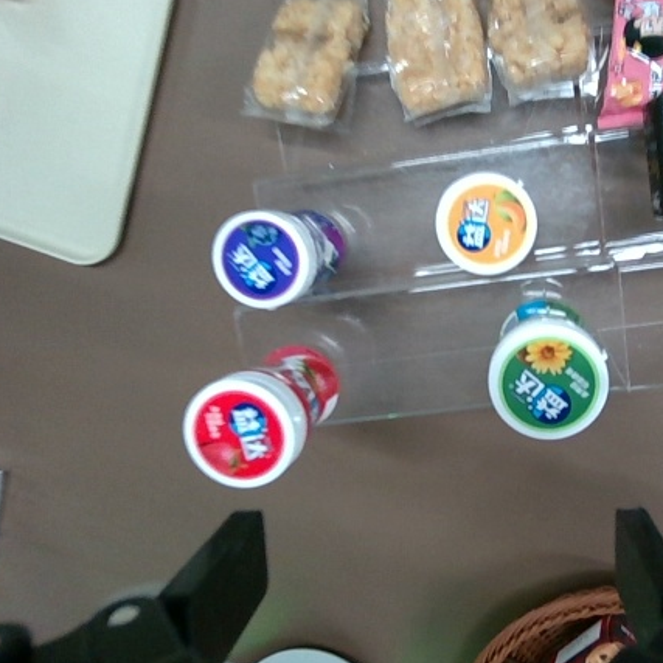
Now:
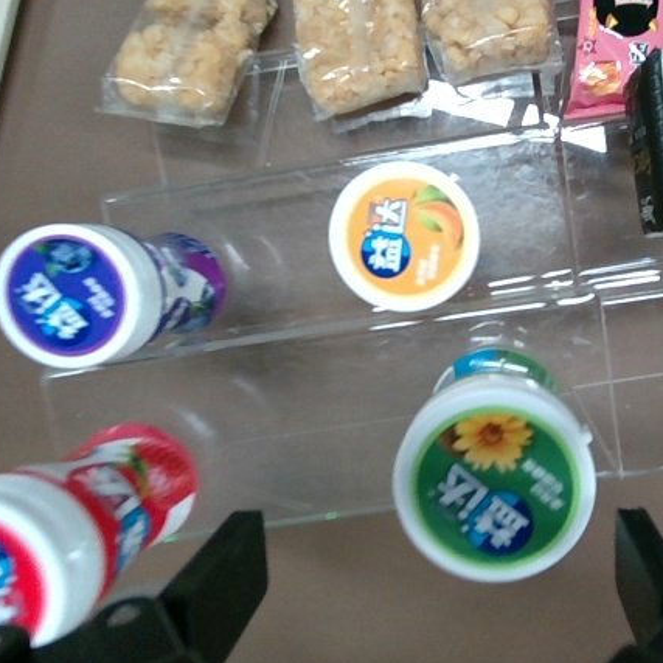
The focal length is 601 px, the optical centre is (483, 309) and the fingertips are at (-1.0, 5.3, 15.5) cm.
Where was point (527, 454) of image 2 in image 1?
[568, 364]
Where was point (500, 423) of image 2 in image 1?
[553, 346]
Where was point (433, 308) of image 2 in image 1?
[505, 272]
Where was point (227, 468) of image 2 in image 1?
[359, 377]
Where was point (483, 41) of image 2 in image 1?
[537, 63]
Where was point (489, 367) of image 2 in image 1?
[539, 313]
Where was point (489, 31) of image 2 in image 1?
[542, 55]
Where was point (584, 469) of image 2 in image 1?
[602, 375]
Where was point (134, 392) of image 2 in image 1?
[295, 323]
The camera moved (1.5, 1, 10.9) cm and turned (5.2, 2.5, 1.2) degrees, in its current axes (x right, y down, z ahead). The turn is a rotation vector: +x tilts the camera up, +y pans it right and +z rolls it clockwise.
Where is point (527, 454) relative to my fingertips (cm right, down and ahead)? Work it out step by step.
In image 1: (568, 364)
Lens distortion: small
Corrected for the turn = (568, 364) rotated by (-5.2, -2.5, -1.2) degrees = (544, 418)
Shift in y = 418 − 454 = -36 px
Pixels from centre = 418 − 309 = 109 px
Depth = (focal length × move down − pixels from centre × move ahead) / shift = (601 × 1 − 109 × 10.9) / (-36) = (601 − 1188.1) / (-36) = -587.1 / (-36) = 16.3 cm
Right of the camera = (x − centre x) × depth / focal length = (527 − 483) × 16.3 / 601 = 1.2 cm
Down from the camera = (y − centre y) × depth / focal length = (454 − 309) × 16.3 / 601 = 3.9 cm
Offset = (right, down, depth) − fingertips = (1.2, 3.9, 16.3) − (-1.0, 5.3, 15.5) = (2.2, -1.4, 0.8) cm
Between the fingers? maybe
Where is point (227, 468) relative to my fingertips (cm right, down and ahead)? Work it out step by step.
In image 1: (359, 377)
Lens distortion: small
Corrected for the turn = (359, 377) rotated by (-5.2, -2.5, -1.2) degrees = (331, 437)
Shift in x = 331 − 227 = 104 px
Pixels from centre = 331 − 483 = -152 px
Depth = (focal length × move right − pixels from centre × move ahead) / shift = (601 × 1.5 − (-152) × 10.9) / 104 = (901.5 − (-1656.8)) / 104 = 2558.3 / 104 = 24.6 cm
Right of the camera = (x − centre x) × depth / focal length = (227 − 483) × 24.6 / 601 = -10.5 cm
Down from the camera = (y − centre y) × depth / focal length = (468 − 309) × 24.6 / 601 = 6.5 cm
Offset = (right, down, depth) − fingertips = (-10.5, 6.5, 24.6) − (-1.0, 5.3, 15.5) = (-9.5, 1.2, 9.1) cm
Between the fingers? no
